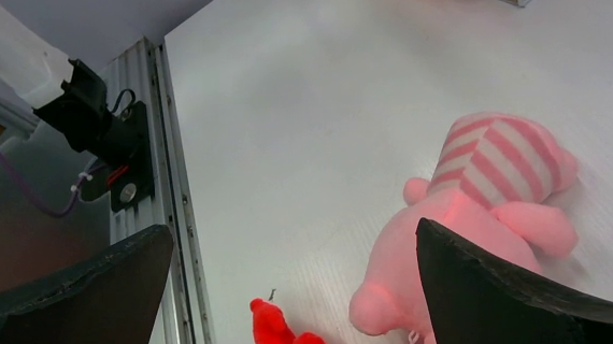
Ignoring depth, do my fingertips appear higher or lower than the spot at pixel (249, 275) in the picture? higher
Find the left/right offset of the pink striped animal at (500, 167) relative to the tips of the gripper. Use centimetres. right by 13.9 centimetres
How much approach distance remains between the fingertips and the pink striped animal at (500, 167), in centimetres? ~11.1 centimetres
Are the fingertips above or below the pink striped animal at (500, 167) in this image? below
